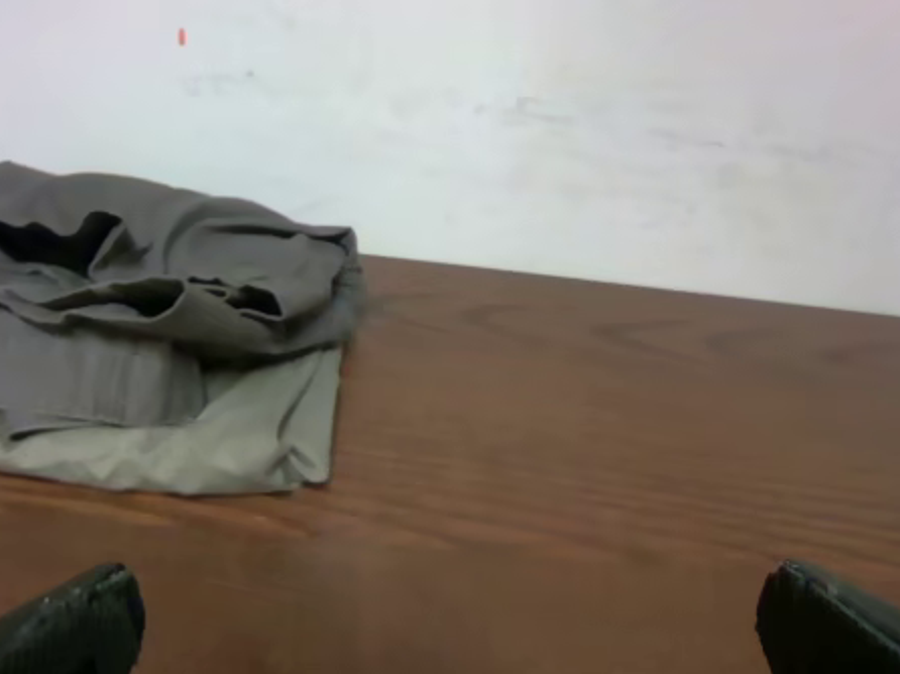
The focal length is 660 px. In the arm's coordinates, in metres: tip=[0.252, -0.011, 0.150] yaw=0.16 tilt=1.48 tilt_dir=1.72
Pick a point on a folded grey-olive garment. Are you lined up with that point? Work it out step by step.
Folded grey-olive garment: at (87, 303)
Where the gripper would land if lowered straight down: below the picture
Error right in the picture ~ -0.168 m
Error up in the picture ~ 0.223 m
Picture right, in the arm's axes = (cos(yaw), sin(yaw)) = (cos(0.16), sin(0.16)) = (0.987, 0.159)
Picture up, in the arm's axes = (-sin(yaw), cos(yaw)) = (-0.159, 0.987)
Move = error right * picture right + error up * picture up = -0.168 * (0.987, 0.159) + 0.223 * (-0.159, 0.987) = (-0.201, 0.193) m
Goal = tip + move = (0.252, -0.011) + (-0.201, 0.193) = (0.051, 0.182) m
Length of the move = sqrt((-0.201)**2 + 0.193**2) = 0.279 m
Lined up (within 0.02 m)? 0.279 >= 0.02, so no
